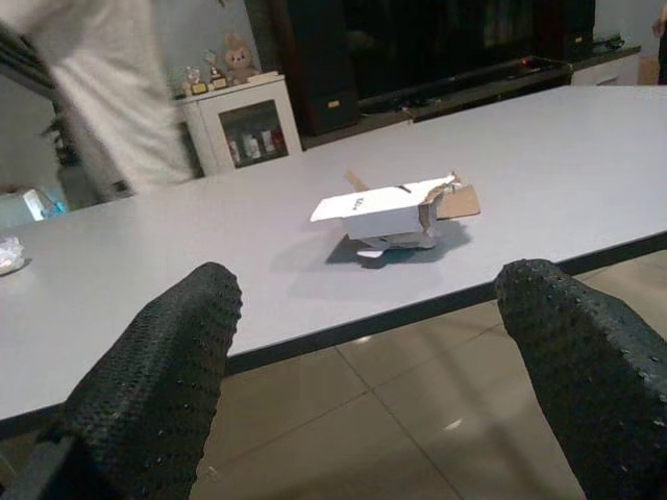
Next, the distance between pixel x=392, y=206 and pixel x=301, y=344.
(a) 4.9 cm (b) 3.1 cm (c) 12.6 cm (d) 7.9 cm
(c)
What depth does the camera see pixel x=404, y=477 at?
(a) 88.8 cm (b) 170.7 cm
(a)
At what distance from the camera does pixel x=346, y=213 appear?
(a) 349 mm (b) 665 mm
(a)
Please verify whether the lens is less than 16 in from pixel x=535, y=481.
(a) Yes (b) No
(b)
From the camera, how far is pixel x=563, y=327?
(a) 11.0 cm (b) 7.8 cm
(b)
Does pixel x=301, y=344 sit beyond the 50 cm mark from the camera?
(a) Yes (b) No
(b)
